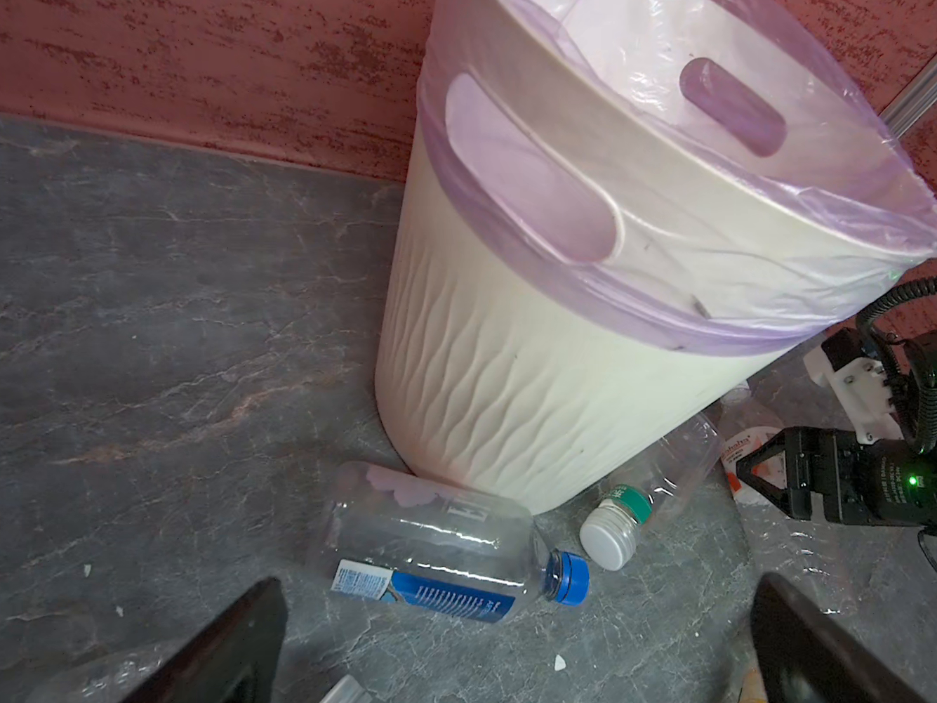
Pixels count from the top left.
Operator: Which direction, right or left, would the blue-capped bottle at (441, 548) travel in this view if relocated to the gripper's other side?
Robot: right
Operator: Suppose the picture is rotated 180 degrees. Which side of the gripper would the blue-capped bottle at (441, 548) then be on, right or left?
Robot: right
